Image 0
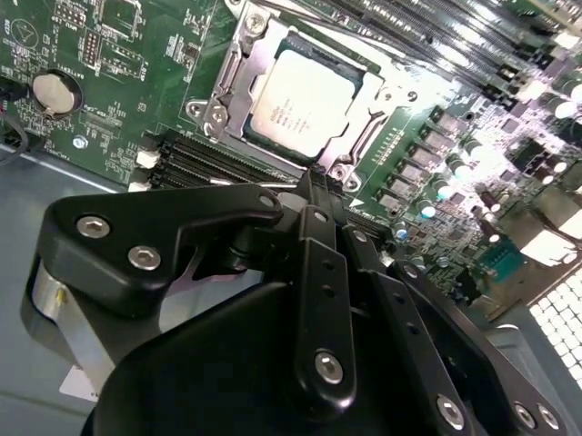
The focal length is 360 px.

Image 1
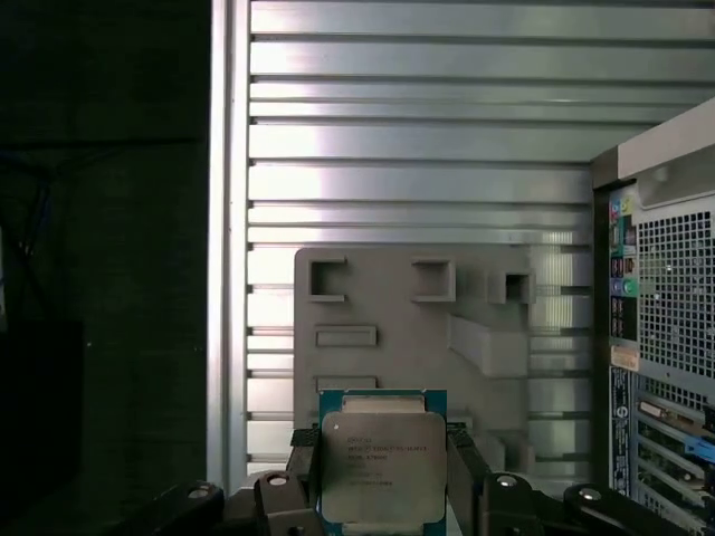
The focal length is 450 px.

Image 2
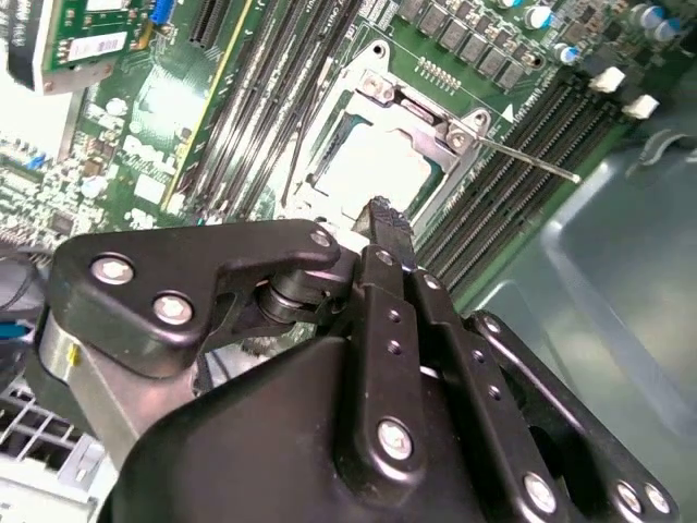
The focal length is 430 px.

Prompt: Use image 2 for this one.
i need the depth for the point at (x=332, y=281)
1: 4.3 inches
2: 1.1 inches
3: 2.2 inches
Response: 1

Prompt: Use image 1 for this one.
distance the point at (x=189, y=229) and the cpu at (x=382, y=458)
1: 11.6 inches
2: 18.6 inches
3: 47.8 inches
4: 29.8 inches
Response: 3

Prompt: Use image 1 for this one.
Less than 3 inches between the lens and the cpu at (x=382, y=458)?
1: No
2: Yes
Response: 1

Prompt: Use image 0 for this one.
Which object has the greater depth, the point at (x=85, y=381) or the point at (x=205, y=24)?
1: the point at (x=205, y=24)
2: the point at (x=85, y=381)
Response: 1

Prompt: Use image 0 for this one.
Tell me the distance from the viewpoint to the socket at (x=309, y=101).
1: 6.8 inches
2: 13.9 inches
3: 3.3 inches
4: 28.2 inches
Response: 1

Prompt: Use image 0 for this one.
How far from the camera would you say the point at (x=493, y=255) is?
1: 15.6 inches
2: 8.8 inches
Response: 2

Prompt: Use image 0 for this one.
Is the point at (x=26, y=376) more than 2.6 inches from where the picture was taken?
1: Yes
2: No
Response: 1

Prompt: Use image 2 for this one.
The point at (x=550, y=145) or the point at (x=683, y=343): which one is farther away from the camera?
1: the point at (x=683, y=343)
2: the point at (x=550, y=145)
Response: 2

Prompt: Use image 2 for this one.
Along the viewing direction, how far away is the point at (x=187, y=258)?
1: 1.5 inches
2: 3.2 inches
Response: 2

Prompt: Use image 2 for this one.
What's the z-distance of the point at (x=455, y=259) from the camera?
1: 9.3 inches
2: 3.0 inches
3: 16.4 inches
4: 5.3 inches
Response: 1

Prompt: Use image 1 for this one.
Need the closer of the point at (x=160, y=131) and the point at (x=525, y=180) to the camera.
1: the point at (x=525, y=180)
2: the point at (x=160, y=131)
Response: 1

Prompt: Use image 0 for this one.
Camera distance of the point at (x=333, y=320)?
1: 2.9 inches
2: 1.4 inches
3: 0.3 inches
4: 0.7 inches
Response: 1

